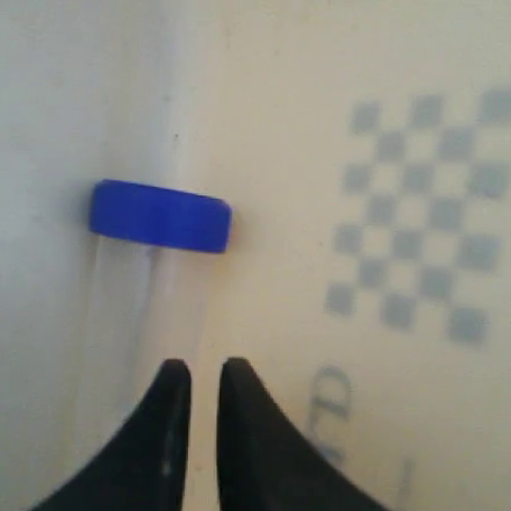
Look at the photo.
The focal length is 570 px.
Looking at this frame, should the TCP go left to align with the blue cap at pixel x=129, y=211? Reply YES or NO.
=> YES
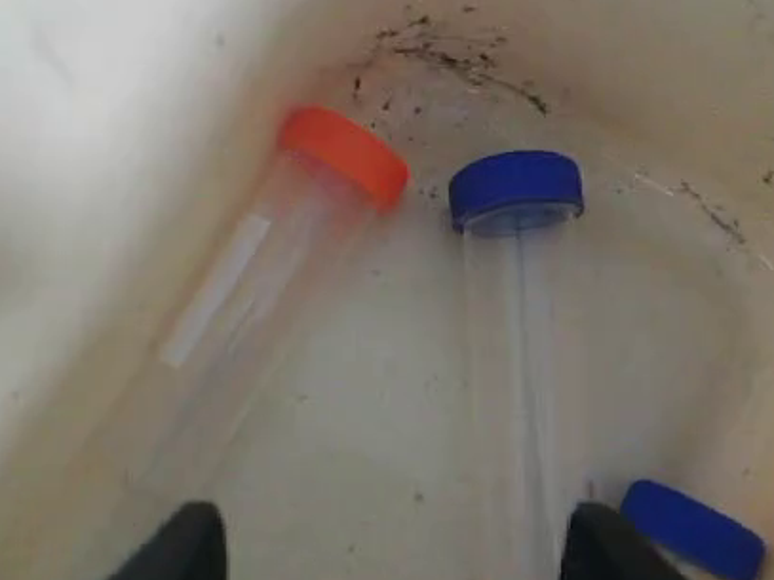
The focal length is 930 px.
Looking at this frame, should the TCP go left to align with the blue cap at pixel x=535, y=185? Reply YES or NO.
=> NO
